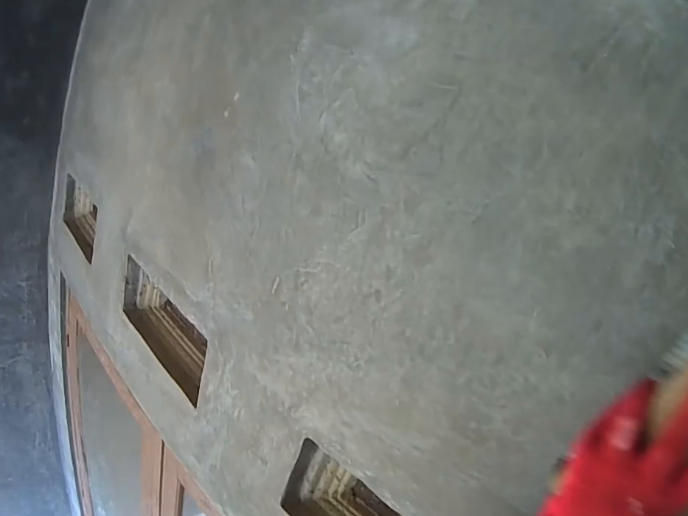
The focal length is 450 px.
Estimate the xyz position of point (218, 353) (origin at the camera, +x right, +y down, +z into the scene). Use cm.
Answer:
(-16.8, 12.9, 58.1)

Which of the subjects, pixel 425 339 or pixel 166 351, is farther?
pixel 166 351

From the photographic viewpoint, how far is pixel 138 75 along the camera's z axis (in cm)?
71.3

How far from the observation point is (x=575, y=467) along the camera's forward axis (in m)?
0.237

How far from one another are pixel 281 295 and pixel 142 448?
688 mm

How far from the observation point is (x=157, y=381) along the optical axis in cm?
72.0

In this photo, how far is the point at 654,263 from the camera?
0.812ft

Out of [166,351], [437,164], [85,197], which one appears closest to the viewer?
[437,164]

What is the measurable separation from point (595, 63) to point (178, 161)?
552 mm

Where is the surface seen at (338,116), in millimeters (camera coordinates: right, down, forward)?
(-5, -135, 419)

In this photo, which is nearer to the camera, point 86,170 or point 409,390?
point 409,390

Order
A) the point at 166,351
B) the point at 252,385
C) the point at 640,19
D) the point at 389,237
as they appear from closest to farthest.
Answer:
the point at 640,19
the point at 389,237
the point at 252,385
the point at 166,351

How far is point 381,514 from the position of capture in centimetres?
51.1

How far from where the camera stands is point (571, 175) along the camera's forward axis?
0.931ft

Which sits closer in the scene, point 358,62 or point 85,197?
point 358,62

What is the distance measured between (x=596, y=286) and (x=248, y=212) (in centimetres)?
37.8

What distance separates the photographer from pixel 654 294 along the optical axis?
247 millimetres

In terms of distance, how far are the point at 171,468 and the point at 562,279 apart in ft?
2.724

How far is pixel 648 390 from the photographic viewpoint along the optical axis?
0.226 meters

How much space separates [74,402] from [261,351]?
48.40 inches

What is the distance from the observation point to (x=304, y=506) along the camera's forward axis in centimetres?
53.9

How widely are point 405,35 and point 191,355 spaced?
60.9cm

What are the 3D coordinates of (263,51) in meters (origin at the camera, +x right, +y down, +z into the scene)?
(-0.094, -0.242, 0.487)
